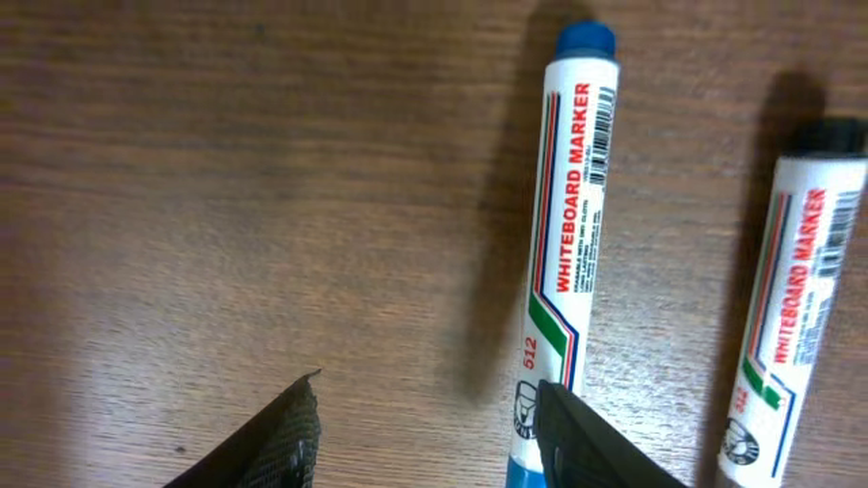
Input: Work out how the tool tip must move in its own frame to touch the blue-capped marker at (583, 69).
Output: right 33 millimetres, up 66 millimetres, forward 31 millimetres
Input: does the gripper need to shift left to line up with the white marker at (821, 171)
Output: no
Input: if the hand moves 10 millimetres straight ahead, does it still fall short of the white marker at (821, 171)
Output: yes
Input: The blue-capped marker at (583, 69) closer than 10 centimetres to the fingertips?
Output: yes
